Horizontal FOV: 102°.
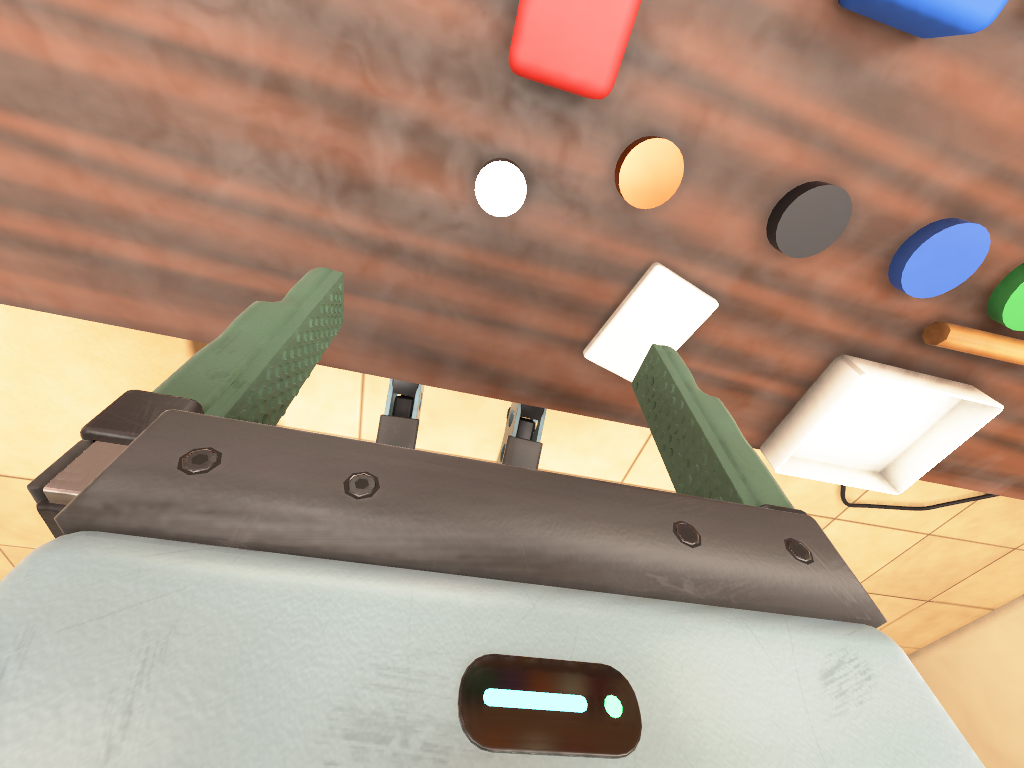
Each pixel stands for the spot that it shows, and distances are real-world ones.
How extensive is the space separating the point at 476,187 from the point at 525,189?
0.034 meters

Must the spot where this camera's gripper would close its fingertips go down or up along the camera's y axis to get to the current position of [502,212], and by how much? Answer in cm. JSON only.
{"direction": "up", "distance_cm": 10.4}

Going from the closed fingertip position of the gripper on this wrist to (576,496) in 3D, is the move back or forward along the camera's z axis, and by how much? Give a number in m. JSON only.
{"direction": "back", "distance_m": 0.085}

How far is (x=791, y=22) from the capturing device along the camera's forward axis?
0.817ft

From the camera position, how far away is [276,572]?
0.046 meters

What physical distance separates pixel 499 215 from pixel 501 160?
0.115 ft

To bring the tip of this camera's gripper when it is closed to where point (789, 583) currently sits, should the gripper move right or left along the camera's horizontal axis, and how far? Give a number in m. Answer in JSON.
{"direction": "right", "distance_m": 0.046}

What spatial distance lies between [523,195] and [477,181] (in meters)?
0.033

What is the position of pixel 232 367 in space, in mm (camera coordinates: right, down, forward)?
(-59, -3, 87)

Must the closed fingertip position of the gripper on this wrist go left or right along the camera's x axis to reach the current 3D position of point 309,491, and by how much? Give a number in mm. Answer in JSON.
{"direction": "left", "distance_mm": 23}

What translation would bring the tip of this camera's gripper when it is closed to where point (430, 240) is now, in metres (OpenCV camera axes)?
(-0.059, -0.093, 0.170)

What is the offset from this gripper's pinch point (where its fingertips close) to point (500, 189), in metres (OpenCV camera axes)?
(-0.004, -0.116, 0.136)

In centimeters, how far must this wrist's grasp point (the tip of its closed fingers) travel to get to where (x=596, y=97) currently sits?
17.0

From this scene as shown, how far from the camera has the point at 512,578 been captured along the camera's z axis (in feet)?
0.175

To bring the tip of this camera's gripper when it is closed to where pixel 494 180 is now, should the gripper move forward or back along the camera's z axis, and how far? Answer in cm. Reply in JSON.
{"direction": "forward", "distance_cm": 13.3}

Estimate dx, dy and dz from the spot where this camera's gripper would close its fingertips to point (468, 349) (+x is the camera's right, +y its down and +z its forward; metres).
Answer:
(-0.036, -0.013, 0.228)

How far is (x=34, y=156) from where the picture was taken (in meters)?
0.284

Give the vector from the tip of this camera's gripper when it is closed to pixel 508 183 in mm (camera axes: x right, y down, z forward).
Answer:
(1, -119, 134)

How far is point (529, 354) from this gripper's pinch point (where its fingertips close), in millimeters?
233

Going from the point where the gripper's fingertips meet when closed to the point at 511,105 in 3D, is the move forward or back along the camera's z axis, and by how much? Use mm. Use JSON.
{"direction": "forward", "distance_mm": 120}
